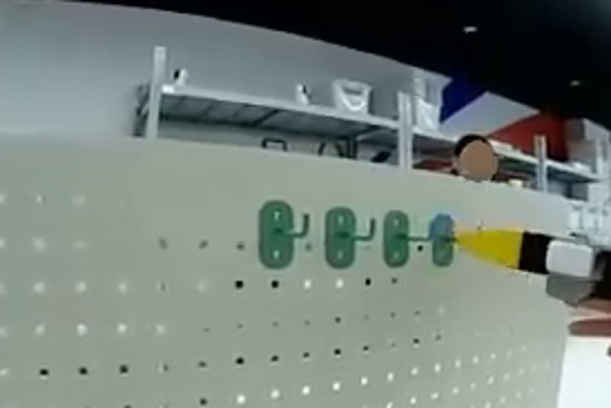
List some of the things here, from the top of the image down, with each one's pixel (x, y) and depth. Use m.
- metal shelf rack: [161, 99], 2.167 m
- green plastic hook: [277, 232], 0.316 m
- green plastic hook: [342, 237], 0.343 m

